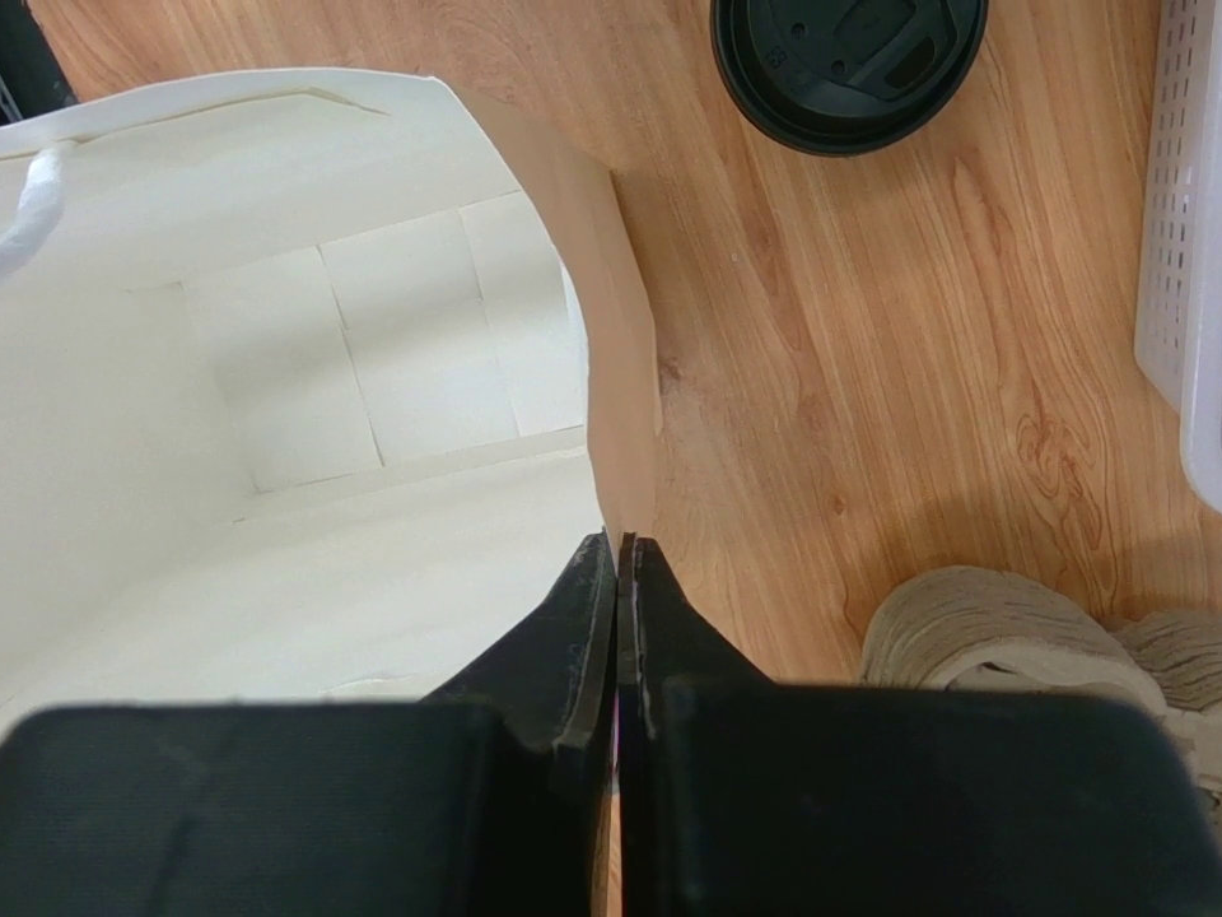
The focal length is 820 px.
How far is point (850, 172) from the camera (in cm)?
36.6
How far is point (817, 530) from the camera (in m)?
0.41
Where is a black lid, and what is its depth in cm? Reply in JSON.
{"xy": [845, 68], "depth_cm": 25.9}
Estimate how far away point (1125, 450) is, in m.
0.40
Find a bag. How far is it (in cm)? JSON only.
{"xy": [234, 271], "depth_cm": 36.7}
